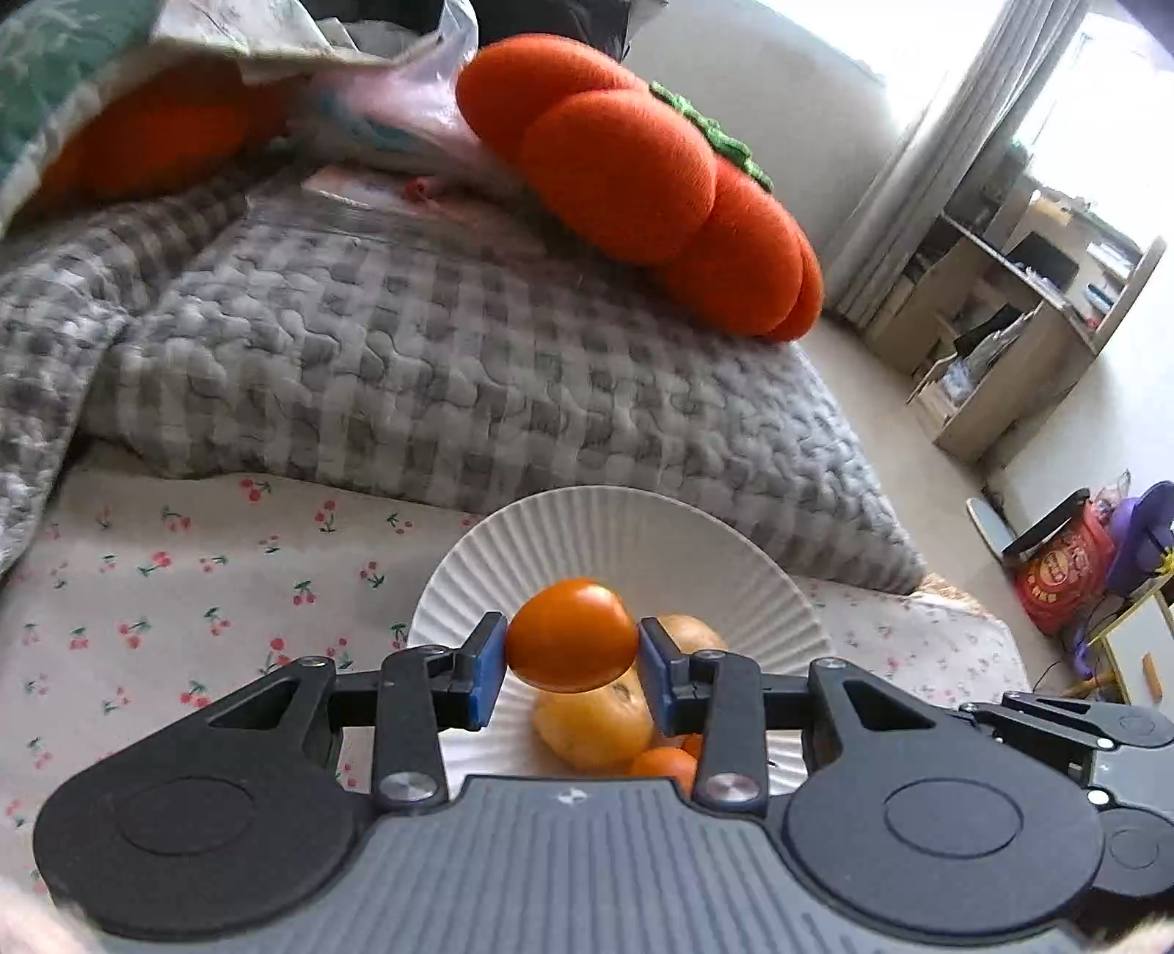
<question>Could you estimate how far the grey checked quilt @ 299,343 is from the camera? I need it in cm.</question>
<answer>23.6 cm</answer>
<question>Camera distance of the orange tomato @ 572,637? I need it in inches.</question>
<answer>5.3 in</answer>
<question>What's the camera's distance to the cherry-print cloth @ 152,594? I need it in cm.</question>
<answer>19.2 cm</answer>
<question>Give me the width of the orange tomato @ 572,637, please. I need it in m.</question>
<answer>0.034 m</answer>
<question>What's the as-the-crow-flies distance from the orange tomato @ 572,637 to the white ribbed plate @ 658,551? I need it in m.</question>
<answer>0.147 m</answer>
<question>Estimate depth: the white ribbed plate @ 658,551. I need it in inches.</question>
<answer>10.9 in</answer>
